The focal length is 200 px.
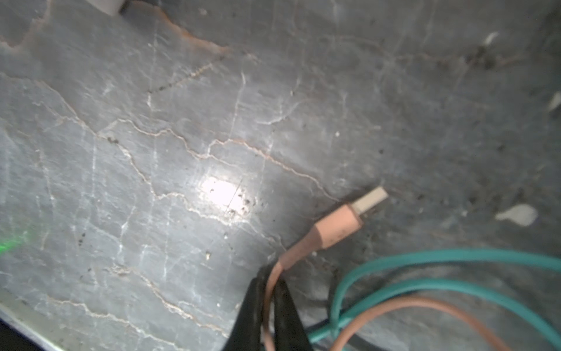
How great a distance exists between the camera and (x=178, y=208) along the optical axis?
3.69 inches

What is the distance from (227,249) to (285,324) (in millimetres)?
41

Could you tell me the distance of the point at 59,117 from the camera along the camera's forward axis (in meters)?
0.09

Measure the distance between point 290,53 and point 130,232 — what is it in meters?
0.11

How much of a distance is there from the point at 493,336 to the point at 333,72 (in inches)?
4.84

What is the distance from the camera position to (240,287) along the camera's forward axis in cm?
9.7

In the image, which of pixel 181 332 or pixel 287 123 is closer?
pixel 287 123

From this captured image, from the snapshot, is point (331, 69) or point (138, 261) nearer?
point (331, 69)

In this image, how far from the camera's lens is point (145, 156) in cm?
9.1

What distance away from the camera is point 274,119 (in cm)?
7.9

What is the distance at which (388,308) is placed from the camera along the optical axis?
0.281ft

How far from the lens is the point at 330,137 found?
3.06 inches

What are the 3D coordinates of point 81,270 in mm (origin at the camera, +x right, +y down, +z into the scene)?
(-106, 50, 111)

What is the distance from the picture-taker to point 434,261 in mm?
81

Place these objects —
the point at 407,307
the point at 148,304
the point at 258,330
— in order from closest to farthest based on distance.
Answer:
the point at 258,330
the point at 407,307
the point at 148,304

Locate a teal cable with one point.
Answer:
(425, 258)

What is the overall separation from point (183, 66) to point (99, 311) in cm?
13.8

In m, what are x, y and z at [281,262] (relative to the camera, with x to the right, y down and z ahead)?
(0.005, 0.037, 0.090)
